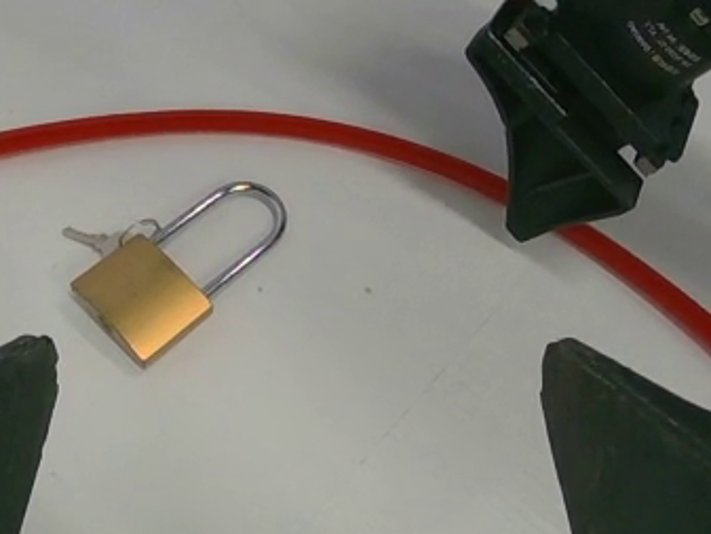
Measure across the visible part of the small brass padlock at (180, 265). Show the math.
Physical span: about 11.7 cm
Edge pixels: (104, 328), (271, 191)
Span in pixels = sqrt((271 - 104)^2 + (328 - 191)^2) = 216 px
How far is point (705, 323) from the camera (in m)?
0.399
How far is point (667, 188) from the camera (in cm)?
44.7
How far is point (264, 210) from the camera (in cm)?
44.6
